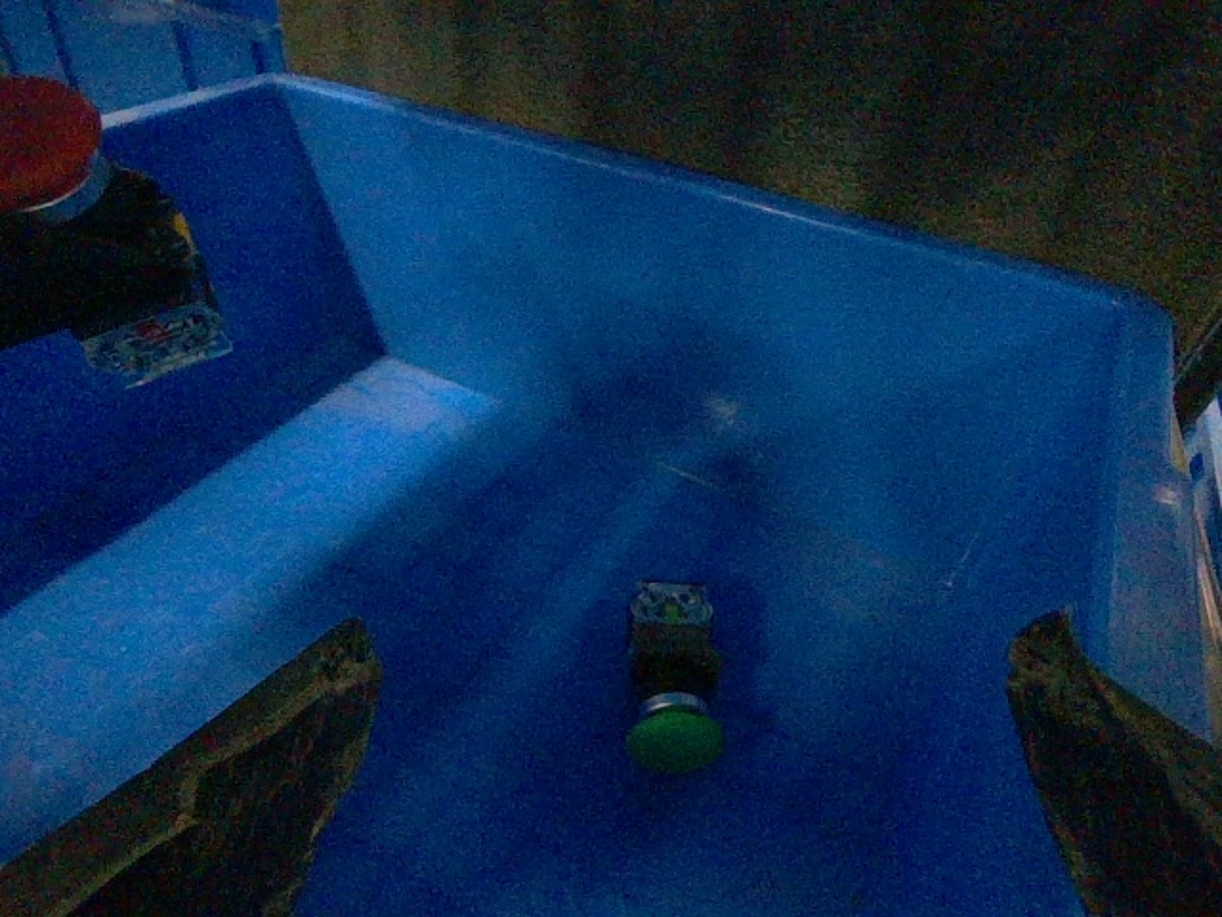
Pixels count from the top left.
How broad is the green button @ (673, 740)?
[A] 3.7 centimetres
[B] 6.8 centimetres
A
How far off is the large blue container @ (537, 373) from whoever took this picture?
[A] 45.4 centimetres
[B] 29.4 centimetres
A
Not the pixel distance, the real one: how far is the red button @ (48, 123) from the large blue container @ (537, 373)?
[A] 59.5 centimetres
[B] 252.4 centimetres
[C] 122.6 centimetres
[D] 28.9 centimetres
D
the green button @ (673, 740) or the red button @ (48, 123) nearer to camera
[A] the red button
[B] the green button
A
